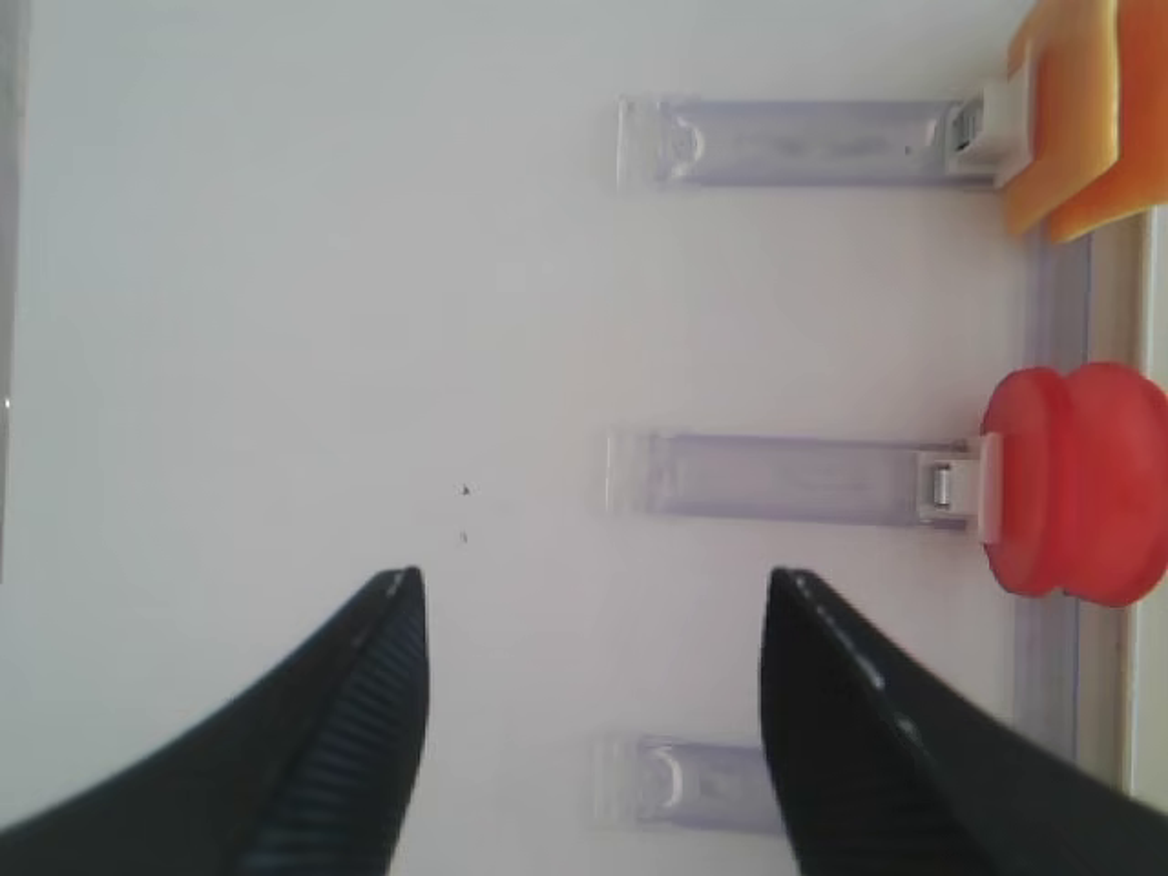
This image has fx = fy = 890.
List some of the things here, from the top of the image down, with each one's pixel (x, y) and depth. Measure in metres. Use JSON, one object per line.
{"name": "orange object", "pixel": [1072, 44], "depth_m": 0.300}
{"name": "red round plastic object", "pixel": [1121, 417], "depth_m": 0.297}
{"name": "red round plastic object", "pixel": [1032, 555], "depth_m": 0.297}

